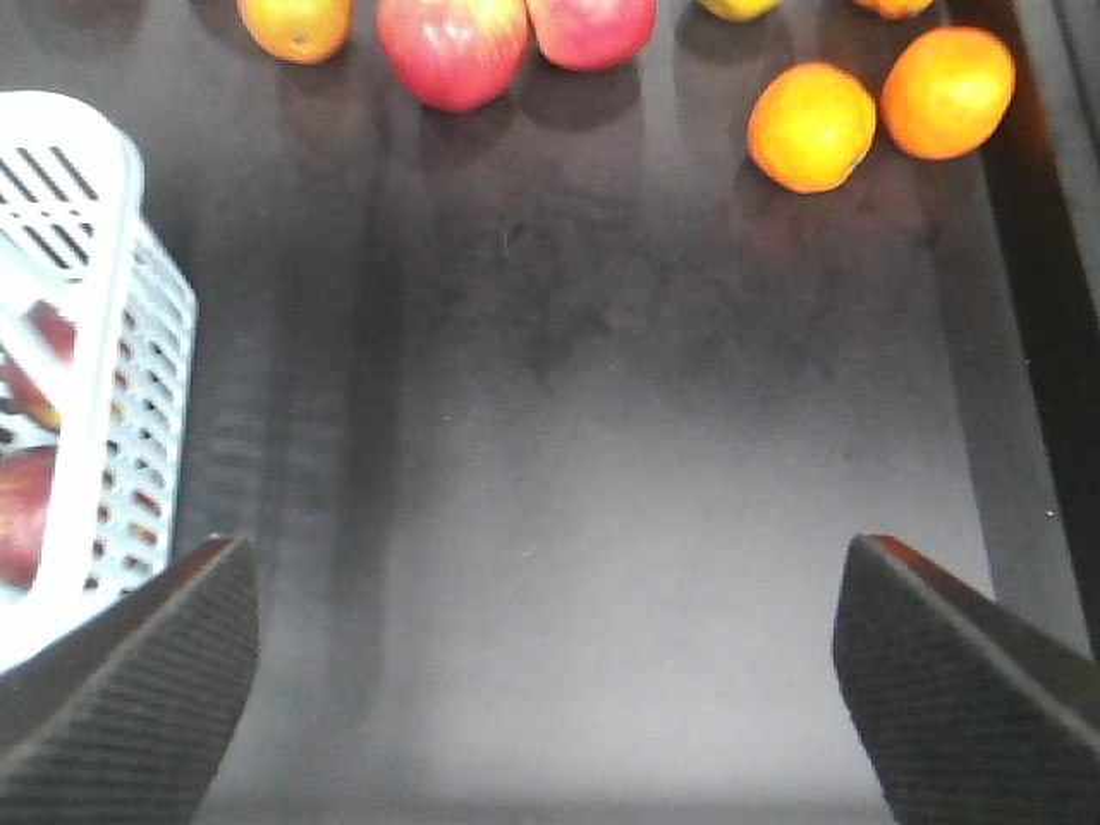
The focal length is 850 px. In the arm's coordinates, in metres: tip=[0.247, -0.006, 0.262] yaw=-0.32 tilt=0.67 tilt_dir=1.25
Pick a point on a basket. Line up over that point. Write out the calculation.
Basket: pixel (124, 459)
Spot straight below the gripper: (527, 640)
Error right in the image ≈ -0.196 m
Error up in the image ≈ 0.078 m
Image right, in the arm's axes = (cos(yaw), sin(yaw)) = (cos(-0.32), sin(-0.32)) = (0.949, -0.315)
Image up, in the arm's axes = (-sin(yaw), cos(yaw)) = (0.315, 0.949)
Move = error right × image right + error up × image up = -0.196 × (0.949, -0.315) + 0.078 × (0.315, 0.949) = (-0.161, 0.136) m
Target = tip + move = (0.247, -0.006) + (-0.161, 0.136) = (0.086, 0.130) m
Distance to move = √((-0.161)² + 0.136²) = 0.211 m
Lined up already (within 0.02 m)? 0.211 ≥ 0.02, so no
